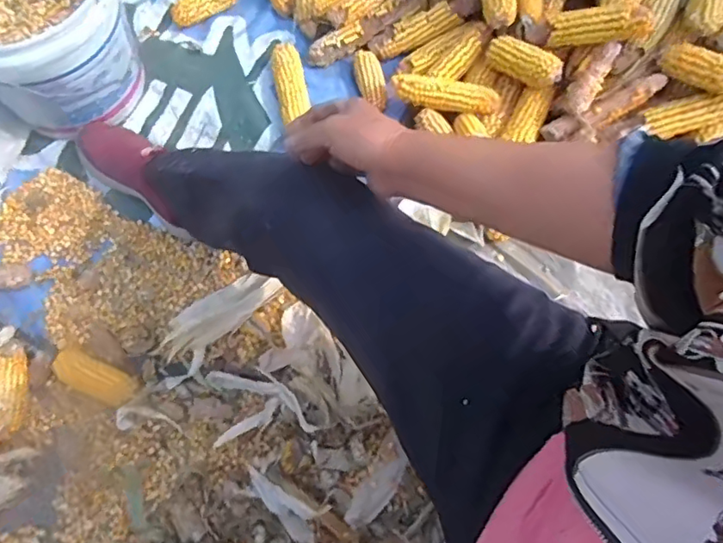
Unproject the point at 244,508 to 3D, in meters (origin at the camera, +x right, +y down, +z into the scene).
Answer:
(-0.158, 0.309, 0.755)

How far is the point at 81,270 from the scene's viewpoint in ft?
2.848

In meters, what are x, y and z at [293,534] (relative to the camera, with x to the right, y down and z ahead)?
(-0.093, 0.338, 0.750)

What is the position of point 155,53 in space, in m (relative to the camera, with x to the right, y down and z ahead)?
(-0.373, -0.392, 0.945)

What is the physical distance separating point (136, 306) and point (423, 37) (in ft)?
2.113

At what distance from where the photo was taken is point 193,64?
926 millimetres

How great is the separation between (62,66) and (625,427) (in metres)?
0.771

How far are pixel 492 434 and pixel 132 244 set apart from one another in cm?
64.7

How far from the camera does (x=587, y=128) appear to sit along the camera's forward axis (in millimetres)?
852

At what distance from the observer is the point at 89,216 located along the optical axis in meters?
0.882

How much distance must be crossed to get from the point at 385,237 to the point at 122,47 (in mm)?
584

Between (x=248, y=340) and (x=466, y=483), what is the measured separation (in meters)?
0.442

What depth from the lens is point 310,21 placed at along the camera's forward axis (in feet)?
3.064

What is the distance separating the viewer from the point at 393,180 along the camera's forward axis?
17.47 inches

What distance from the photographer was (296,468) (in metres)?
0.769

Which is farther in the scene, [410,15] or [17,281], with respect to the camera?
[410,15]

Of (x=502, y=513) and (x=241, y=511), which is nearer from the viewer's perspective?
(x=502, y=513)

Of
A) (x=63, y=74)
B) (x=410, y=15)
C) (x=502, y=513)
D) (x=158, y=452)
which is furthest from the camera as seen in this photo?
(x=410, y=15)

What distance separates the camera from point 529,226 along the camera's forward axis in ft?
1.336

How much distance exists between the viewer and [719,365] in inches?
9.22

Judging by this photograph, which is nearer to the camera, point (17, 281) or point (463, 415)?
point (463, 415)

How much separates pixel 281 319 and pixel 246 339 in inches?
2.32

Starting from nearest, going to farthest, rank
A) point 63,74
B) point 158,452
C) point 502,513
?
point 502,513 → point 63,74 → point 158,452
